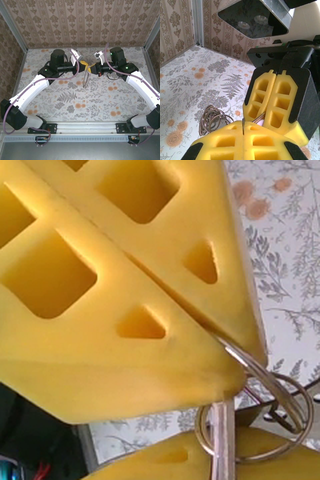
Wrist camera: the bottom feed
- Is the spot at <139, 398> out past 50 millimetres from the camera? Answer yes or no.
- Yes
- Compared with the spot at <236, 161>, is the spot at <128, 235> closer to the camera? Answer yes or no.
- Yes
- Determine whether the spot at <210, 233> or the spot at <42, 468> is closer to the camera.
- The spot at <210, 233>, it seems.
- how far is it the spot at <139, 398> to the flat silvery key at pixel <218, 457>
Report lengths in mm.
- It's about 14 millimetres.
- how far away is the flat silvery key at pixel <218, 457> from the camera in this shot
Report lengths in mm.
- Roughly 77 millimetres.
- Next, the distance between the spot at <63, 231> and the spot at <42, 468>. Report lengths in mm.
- Roughly 510 millimetres in a straight line.
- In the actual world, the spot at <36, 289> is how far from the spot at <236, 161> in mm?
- roughly 581 millimetres
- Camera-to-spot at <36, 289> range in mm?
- Estimated at 78 millimetres.
